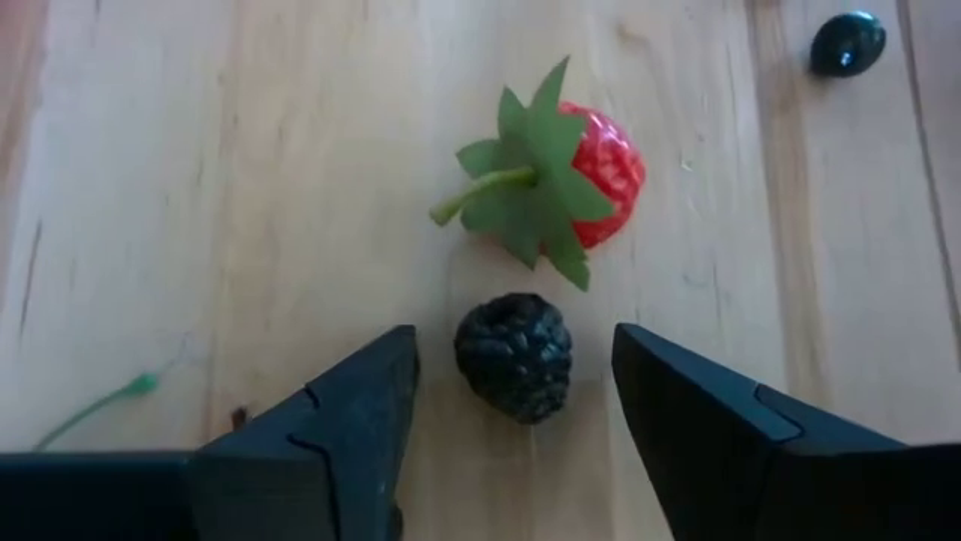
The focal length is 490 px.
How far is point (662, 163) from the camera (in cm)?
11.9
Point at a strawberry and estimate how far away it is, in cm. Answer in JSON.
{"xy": [590, 170], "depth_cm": 8.8}
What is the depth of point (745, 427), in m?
0.07
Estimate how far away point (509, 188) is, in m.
0.10
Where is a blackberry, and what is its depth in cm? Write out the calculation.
Location: (515, 356)
Edge pixels: (512, 293), (512, 418)
Span in the image = 418 - 293 = 125 px
Real span: about 2.5 cm
Distance from the camera = focal length * real span / span in the image = 490 * 2.5 / 125 = 9.8 cm
